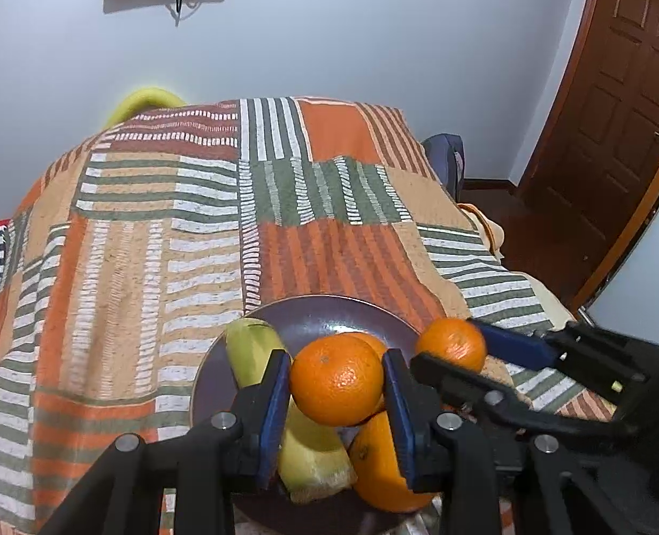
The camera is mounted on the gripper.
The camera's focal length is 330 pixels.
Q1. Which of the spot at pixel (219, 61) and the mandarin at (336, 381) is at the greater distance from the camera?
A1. the spot at pixel (219, 61)

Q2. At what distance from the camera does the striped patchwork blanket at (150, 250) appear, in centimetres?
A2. approx. 30 cm

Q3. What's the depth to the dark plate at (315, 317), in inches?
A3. approx. 10 in

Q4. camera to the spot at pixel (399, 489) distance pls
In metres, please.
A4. approx. 0.14 m

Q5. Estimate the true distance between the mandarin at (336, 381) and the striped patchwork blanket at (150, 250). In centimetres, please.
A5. approx. 27 cm

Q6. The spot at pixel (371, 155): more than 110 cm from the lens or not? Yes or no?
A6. no

